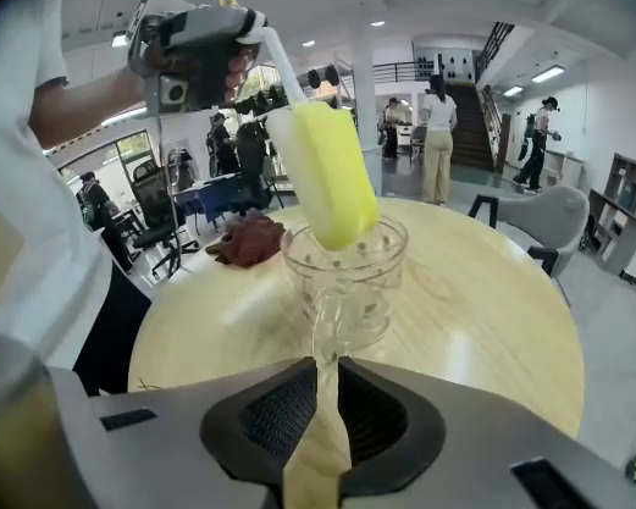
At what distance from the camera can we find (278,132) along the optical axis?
0.308 ft

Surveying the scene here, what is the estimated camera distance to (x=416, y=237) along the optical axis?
0.276 meters

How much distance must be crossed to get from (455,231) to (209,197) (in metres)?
2.166

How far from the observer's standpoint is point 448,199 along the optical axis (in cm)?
235.2

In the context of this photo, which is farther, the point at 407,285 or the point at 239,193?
the point at 239,193

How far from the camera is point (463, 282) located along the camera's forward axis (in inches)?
7.05

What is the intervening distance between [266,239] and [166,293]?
0.182 metres

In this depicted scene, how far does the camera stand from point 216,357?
151mm

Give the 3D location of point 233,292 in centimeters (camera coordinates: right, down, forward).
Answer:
(-10.9, 4.8, 22.8)

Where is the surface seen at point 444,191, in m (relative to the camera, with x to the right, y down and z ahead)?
(1.630, -0.853, 2.045)

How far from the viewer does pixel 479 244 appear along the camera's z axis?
233 mm

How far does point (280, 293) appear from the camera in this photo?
21.4 centimetres

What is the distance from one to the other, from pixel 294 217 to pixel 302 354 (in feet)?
1.044

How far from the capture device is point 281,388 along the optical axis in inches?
2.77

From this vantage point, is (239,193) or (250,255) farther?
(239,193)

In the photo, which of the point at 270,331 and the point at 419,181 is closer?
the point at 270,331

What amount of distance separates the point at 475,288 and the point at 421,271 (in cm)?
6.7
